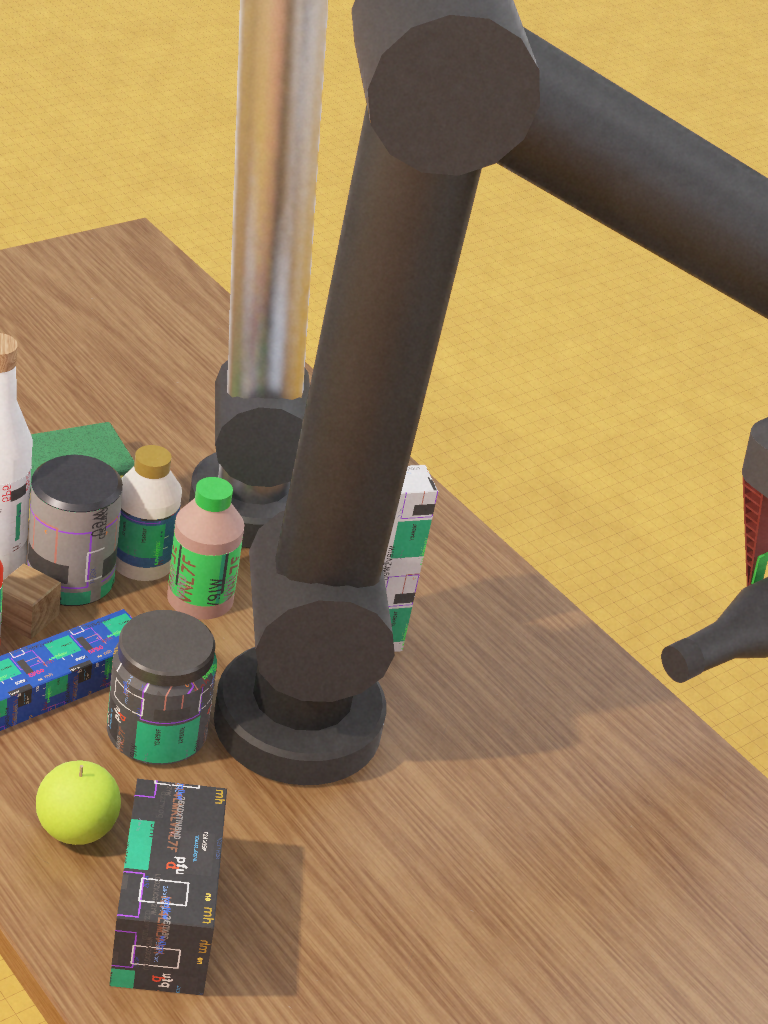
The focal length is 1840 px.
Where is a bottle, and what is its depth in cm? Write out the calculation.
Location: (148, 516)
Endpoints: (121, 511), (176, 514)
Span in pixels = √((176 − 121)² + (514 − 511)²) = 55 px
Real span ≈ 4.6 cm
Depth = focal length × real span / span in pixels = 1840 × 4.6 / 55 = 153.9 cm
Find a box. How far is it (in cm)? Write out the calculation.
Location: (169, 888)
Endpoints: (157, 990), (180, 783)
Span in pixels = √((180 − 157)² + (990 − 783)²) = 208 px
Real span ≈ 14.4 cm
Depth = focal length × real span / span in pixels = 1840 × 14.4 / 208 = 127.4 cm
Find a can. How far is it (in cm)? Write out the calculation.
Location: (75, 526)
Endpoints: (69, 605), (78, 455)
Span in pixels = √((78 − 69)² + (605 − 455)²) = 150 px
Real span ≈ 12.7 cm
Depth = focal length × real span / span in pixels = 1840 × 12.7 / 150 = 155.8 cm
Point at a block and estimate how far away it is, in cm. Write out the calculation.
Location: (29, 601)
Endpoints: (14, 629), (42, 574)
Span in pixels = √((42 − 14)² + (629 − 574)²) = 62 px
Real span ≈ 5.0 cm
Depth = focal length × real span / span in pixels = 1840 × 5.0 / 62 = 148.4 cm
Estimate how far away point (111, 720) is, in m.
1.411
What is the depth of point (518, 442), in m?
3.125
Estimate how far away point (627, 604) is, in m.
2.833
